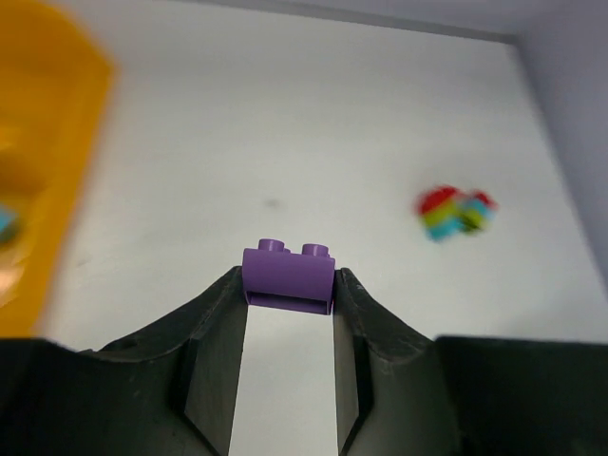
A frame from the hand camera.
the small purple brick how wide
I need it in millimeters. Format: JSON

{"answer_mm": 31}

